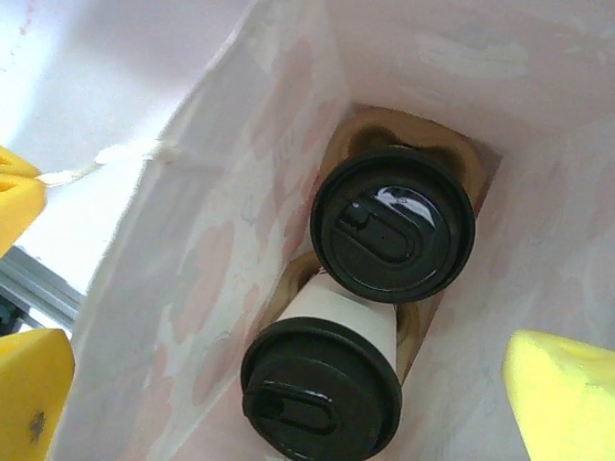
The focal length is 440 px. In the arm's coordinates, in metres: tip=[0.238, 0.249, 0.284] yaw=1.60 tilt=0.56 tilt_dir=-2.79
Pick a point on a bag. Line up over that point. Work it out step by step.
Bag: pixel (219, 185)
Going straight down, the gripper lands at: (340, 274)
Error right in the picture: about -0.035 m
Error up in the picture: about 0.041 m
Picture right, in the arm's axes = (cos(yaw), sin(yaw)) = (cos(1.60), sin(1.60)) = (-0.029, 1.000)
Picture up, in the arm's axes = (-sin(yaw), cos(yaw)) = (-1.000, -0.029)
Move = error right * picture right + error up * picture up = -0.035 * (-0.029, 1.000) + 0.041 * (-1.000, -0.029) = (-0.040, -0.036) m
New position = tip + move = (0.238, 0.249) + (-0.040, -0.036) = (0.198, 0.213) m
Length of the move = sqrt((-0.040)^2 + (-0.036)^2) = 0.054 m
Already lined up (within 0.02 m)? 0.054 >= 0.02, so no
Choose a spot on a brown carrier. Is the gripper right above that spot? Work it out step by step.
Brown carrier: pixel (367, 135)
Going straight down, the gripper lands at: (340, 274)
Error right in the picture: about 0.015 m
Error up in the picture: about 0.091 m
Picture right, in the arm's axes = (cos(yaw), sin(yaw)) = (cos(1.60), sin(1.60)) = (-0.029, 1.000)
Picture up, in the arm's axes = (-sin(yaw), cos(yaw)) = (-1.000, -0.029)
Move = error right * picture right + error up * picture up = 0.015 * (-0.029, 1.000) + 0.091 * (-1.000, -0.029) = (-0.091, 0.012) m
New position = tip + move = (0.238, 0.249) + (-0.091, 0.012) = (0.147, 0.261) m
Length of the move = sqrt((-0.091)^2 + 0.012^2) = 0.092 m
Lined up (within 0.02 m)? 0.092 >= 0.02, so no
